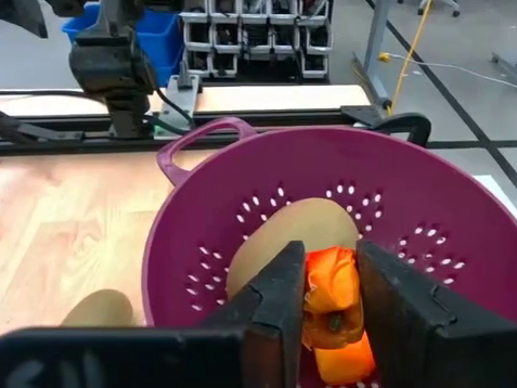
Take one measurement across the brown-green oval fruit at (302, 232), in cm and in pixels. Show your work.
Real size ≈ 6.0 cm
Opposite edges: (231, 262), (348, 214)
Size in the image = √((348 - 231)² + (262 - 214)²) = 126 px
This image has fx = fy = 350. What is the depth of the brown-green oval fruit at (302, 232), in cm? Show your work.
Depth = focal length × real size / size in the image = 350 × 6.0 / 126 = 16.7 cm
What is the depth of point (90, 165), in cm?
48.7
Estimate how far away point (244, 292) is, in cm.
7.0
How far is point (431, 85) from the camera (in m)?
2.563
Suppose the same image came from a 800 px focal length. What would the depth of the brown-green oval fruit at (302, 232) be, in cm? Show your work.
Depth = focal length × real size / size in the image = 800 × 6.0 / 126 = 38.1 cm
